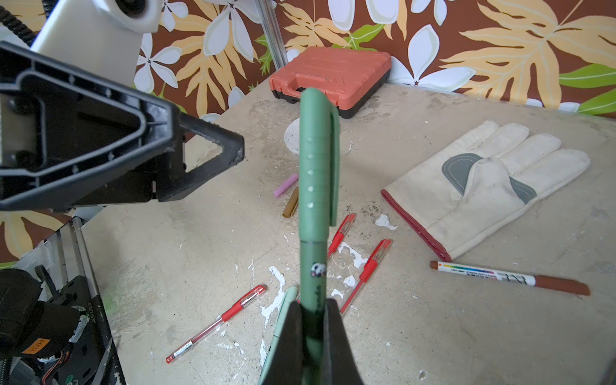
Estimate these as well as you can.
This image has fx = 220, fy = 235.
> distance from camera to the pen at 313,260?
In camera coordinates, the pen at 313,260 has a depth of 0.084 m.
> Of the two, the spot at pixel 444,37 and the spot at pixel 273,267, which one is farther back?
In this photo, of the spot at pixel 444,37 and the spot at pixel 273,267, the more distant one is the spot at pixel 444,37.
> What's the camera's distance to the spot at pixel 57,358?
The z-distance from the camera to the spot at pixel 57,358 is 0.305 m.
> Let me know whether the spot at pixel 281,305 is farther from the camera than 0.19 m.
Yes.
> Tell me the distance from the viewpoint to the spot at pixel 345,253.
The scene depth at the spot at pixel 345,253 is 0.310 m.
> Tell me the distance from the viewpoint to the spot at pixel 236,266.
The spot at pixel 236,266 is at a depth of 0.342 m.
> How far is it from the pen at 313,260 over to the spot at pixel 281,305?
A string stretched from the pen at 313,260 to the spot at pixel 281,305 would measure 0.235 m.
